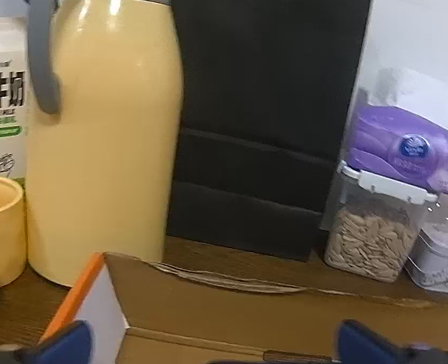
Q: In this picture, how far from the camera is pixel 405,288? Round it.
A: 44cm or so.
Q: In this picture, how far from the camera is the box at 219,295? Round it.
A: 28cm or so.
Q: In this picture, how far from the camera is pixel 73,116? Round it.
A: 28cm or so.
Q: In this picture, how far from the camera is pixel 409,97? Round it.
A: 44cm or so.
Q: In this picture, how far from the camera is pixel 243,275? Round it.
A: 41cm or so.
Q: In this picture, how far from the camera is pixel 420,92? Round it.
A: 44cm or so.
